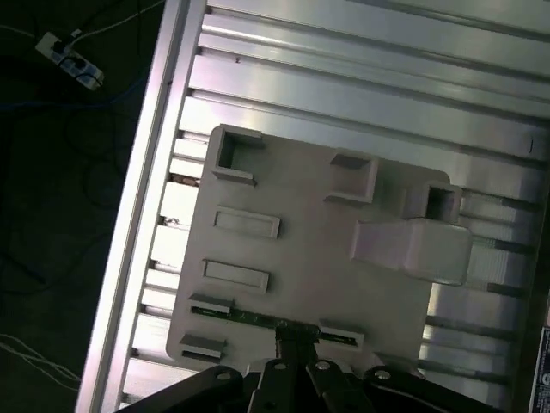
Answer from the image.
Looking at this photo, is the tall post at (412,249) farther from the camera than the point at (349,325)? True or false?
Answer:
False.
Ranking the point at (525,342) and the point at (229,374) by distance from the camera, which comes out farther?
Answer:
The point at (525,342).
Where along the depth axis is the point at (275,289), counting from the camera?
Answer:
295 millimetres.
